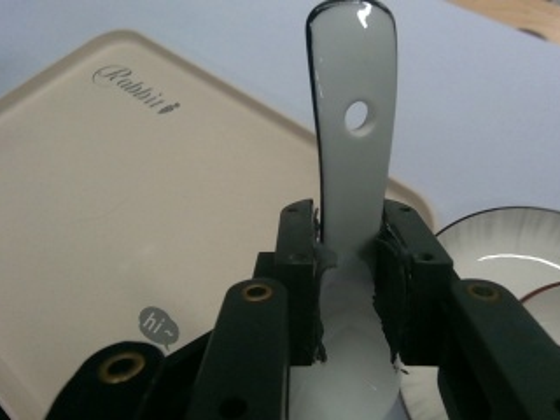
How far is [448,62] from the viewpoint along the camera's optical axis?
35.0 centimetres

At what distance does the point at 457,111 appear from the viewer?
32.0 centimetres

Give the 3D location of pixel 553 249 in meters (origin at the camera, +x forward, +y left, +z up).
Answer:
(0.234, -0.180, -0.026)

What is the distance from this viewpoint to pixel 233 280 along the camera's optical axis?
10.38 inches

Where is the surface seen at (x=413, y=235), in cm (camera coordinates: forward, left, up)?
(8.3, -3.0, -0.6)

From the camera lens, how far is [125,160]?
32.5 centimetres

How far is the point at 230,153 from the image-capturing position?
317 millimetres

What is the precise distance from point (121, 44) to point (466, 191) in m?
0.359

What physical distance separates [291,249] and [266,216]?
0.204 m

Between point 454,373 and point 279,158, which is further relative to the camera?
point 279,158

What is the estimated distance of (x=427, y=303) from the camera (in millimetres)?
73

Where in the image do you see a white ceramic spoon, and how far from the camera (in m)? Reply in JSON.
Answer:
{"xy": [354, 147], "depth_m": 0.083}

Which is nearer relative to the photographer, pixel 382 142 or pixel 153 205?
pixel 382 142

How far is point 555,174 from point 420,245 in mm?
277

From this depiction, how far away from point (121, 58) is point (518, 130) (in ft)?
1.234

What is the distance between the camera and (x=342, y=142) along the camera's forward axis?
0.083 metres

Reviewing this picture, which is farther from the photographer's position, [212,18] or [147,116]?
[212,18]

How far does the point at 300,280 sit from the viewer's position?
7.5 cm
